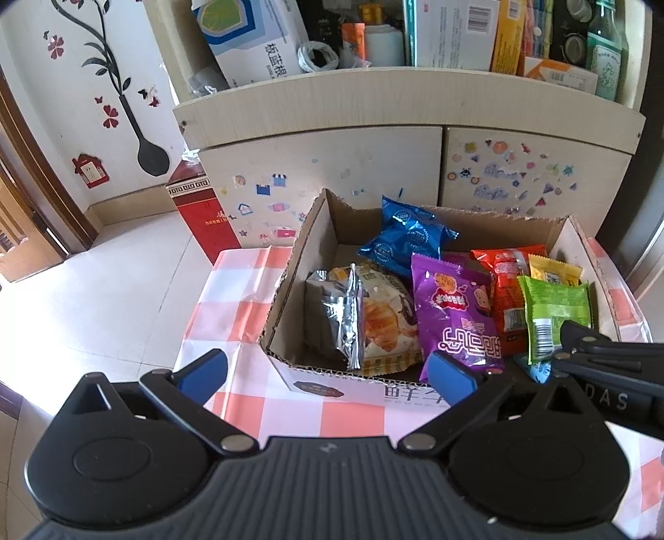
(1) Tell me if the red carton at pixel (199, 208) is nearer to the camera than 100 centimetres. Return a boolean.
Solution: True
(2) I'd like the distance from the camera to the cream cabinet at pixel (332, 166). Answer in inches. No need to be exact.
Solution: Approximately 12 inches.
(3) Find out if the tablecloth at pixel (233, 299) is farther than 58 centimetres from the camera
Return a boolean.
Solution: False
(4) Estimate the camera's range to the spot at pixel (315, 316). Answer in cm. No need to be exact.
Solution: Approximately 26 centimetres.
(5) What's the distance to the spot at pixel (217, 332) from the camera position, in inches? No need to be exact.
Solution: Depth: 13 inches.
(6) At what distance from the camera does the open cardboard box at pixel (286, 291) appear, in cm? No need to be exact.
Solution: I'd say 24 centimetres.
